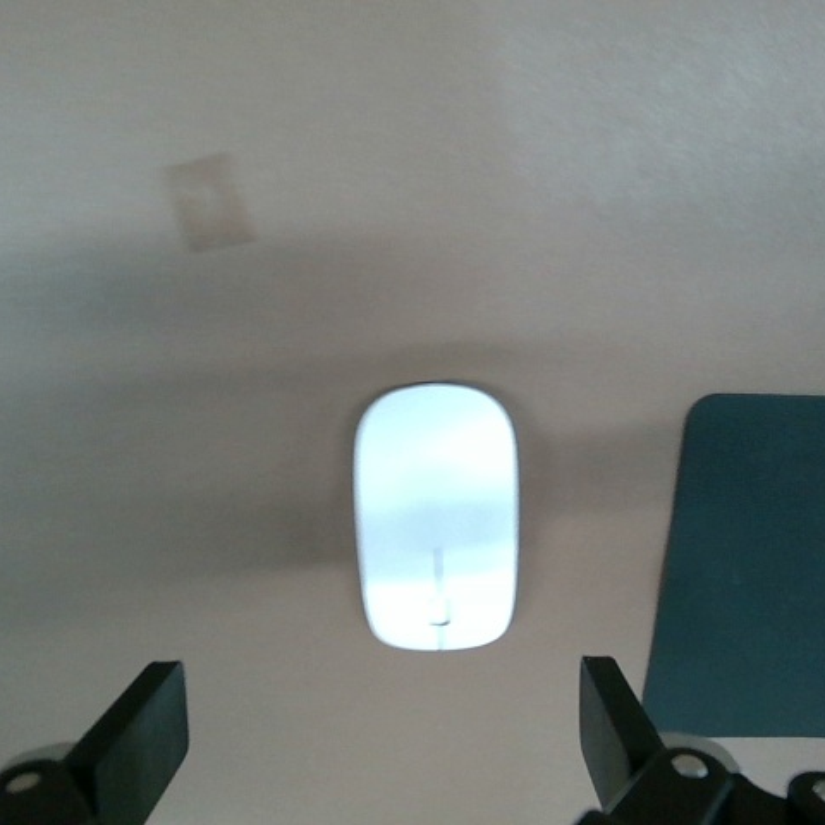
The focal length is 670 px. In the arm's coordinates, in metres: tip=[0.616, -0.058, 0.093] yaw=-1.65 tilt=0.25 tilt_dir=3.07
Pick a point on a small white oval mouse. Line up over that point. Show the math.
Small white oval mouse: pixel (435, 451)
Spot straight below the gripper: (399, 505)
Offset right in the picture ≈ 0.013 m
Offset up in the picture ≈ 0.021 m
Picture right, in the arm's axes = (cos(yaw), sin(yaw)) = (cos(-1.65), sin(-1.65)) = (-0.079, -0.997)
Picture up, in the arm's axes = (-sin(yaw), cos(yaw)) = (0.997, -0.079)
Move = offset right × picture right + offset up × picture up = 0.013 × (-0.079, -0.997) + 0.021 × (0.997, -0.079) = (0.020, -0.015) m
Target = tip + move = (0.616, -0.058) + (0.020, -0.015) = (0.636, -0.073) m
Distance to move = √(0.020² + (-0.015)²) = 0.025 m
Lined up already (within 0.02 m)? 0.025 ≥ 0.02, so no
